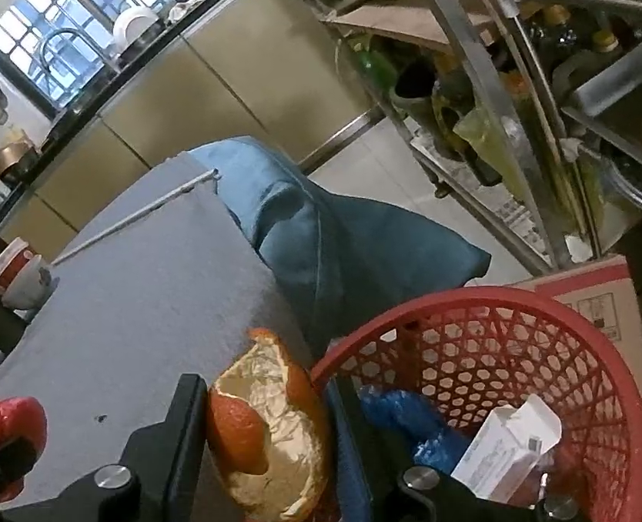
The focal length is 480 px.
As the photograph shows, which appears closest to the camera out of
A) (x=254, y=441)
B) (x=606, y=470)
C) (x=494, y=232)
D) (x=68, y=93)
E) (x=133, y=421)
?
(x=254, y=441)

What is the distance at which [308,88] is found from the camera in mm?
1629

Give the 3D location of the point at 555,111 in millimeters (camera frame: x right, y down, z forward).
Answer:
(251, -155, 439)

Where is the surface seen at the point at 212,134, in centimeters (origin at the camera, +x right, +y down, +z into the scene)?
(-38.7, -46.0, 164.0)

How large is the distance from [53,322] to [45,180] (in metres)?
1.245

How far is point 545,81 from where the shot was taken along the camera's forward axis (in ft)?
1.375

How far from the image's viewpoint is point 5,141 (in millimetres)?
1842

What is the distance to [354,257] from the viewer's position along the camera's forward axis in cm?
43.6

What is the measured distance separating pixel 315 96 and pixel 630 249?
128.0 centimetres

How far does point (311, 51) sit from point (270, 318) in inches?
57.30

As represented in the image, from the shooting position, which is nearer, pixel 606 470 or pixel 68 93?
pixel 606 470

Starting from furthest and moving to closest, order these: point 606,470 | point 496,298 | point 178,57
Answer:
point 178,57
point 496,298
point 606,470

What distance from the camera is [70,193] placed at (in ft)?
5.381

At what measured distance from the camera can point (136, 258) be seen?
1.833ft

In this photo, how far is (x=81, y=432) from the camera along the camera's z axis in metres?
0.358

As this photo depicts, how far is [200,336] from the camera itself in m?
0.342

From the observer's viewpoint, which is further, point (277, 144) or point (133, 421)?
point (277, 144)

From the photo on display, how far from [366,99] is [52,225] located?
1.301 m

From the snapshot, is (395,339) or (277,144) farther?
(277,144)

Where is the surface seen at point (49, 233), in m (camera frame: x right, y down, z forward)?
(-1.034, -0.107, 1.603)

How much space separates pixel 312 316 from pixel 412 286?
0.169 m

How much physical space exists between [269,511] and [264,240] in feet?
0.980

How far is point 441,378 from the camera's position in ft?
1.094
